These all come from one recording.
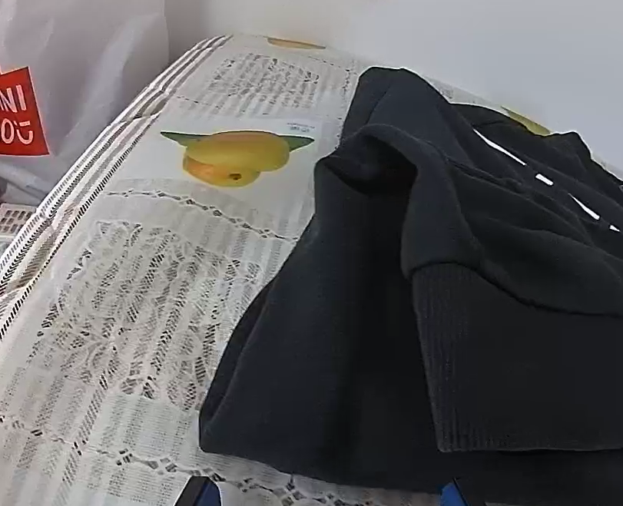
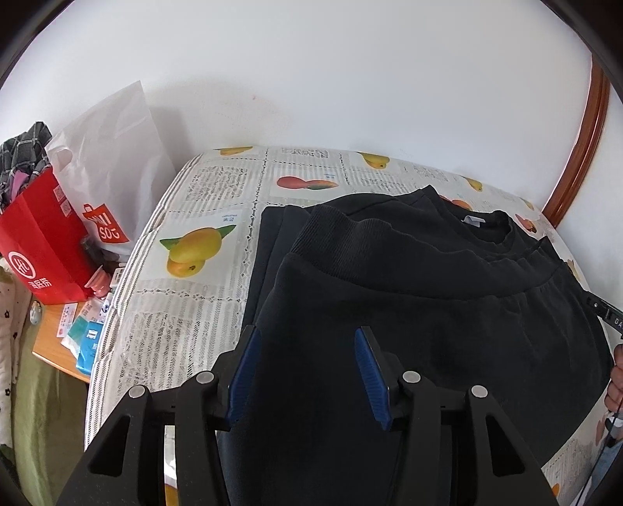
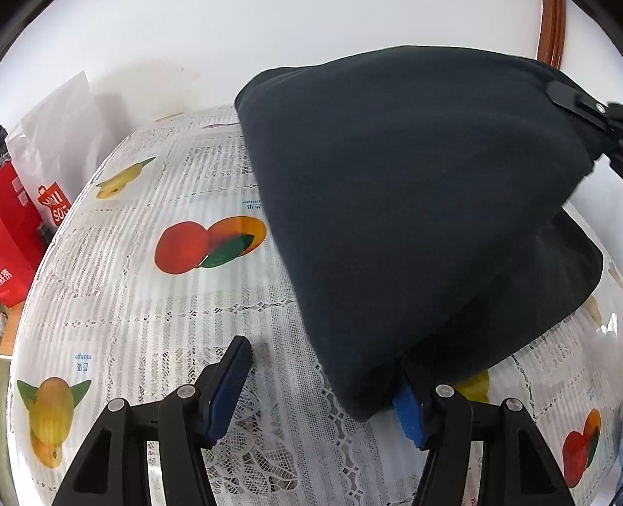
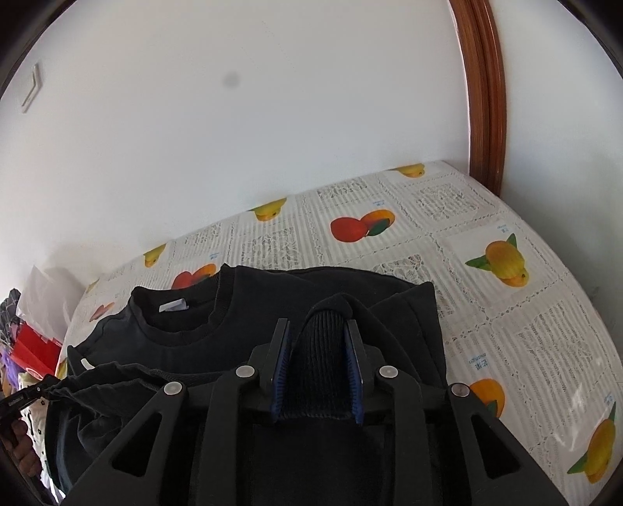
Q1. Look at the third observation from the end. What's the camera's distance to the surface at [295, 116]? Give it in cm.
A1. 34.5 centimeters.

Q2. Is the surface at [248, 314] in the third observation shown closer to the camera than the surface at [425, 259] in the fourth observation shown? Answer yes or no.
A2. Yes.

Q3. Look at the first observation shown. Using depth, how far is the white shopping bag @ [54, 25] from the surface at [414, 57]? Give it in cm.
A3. 33.6 centimeters.

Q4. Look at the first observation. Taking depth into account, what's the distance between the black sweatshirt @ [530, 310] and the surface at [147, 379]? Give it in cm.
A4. 13.4 centimeters.

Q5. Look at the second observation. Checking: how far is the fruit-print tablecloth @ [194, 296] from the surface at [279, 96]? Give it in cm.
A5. 33.5 centimeters.

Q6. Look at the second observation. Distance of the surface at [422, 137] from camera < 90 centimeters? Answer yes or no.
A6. Yes.

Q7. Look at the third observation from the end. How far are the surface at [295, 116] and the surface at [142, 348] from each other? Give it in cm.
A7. 39.3 centimeters.

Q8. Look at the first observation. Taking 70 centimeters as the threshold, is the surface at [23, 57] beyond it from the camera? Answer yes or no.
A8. No.

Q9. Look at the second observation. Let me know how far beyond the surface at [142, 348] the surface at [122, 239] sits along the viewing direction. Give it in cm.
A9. 17.6 centimeters.

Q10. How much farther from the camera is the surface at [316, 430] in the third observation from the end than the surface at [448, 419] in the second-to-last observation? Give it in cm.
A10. 6.6 centimeters.

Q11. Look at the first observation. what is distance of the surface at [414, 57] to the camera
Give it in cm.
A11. 45.0 centimeters.

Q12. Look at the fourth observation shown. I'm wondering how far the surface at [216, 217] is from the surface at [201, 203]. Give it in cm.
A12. 3.8 centimeters.

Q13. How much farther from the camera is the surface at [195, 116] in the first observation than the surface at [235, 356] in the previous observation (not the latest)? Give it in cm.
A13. 19.5 centimeters.

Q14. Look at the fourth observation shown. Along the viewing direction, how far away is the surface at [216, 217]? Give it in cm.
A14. 39.4 centimeters.

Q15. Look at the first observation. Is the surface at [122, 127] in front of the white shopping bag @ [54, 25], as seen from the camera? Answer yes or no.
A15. Yes.

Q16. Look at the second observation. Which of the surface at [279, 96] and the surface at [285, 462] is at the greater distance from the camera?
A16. The surface at [279, 96].

